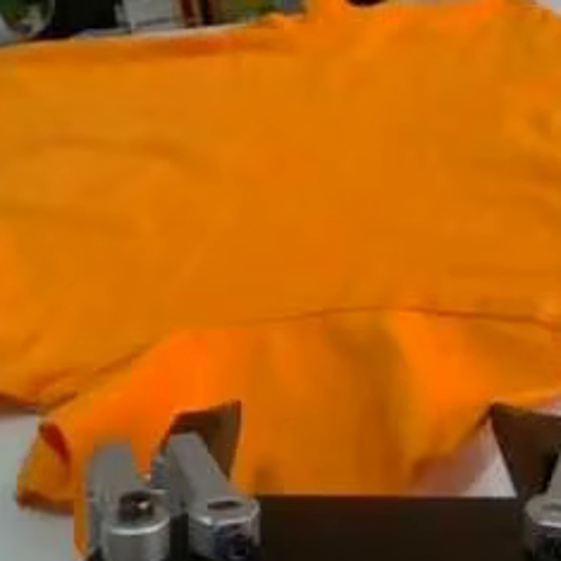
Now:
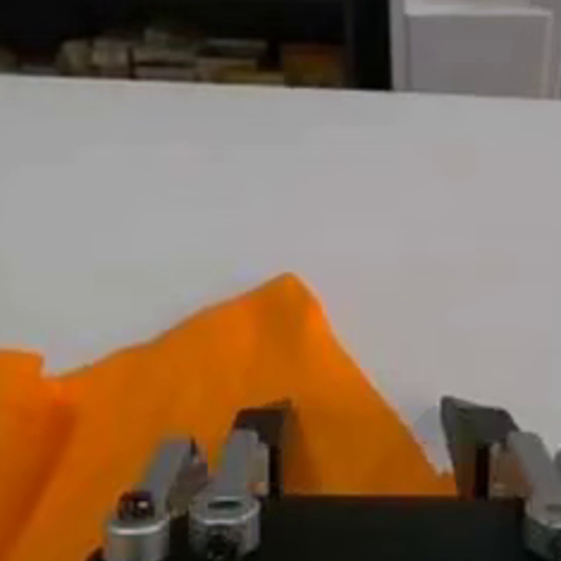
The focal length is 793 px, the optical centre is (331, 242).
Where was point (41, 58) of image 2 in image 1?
hidden
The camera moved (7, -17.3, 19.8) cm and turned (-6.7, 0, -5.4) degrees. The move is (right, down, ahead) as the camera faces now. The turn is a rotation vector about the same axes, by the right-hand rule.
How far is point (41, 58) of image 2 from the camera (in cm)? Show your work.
Match in image 1: hidden, so can't triangulate
Estimated depth ≈ 192.4 cm
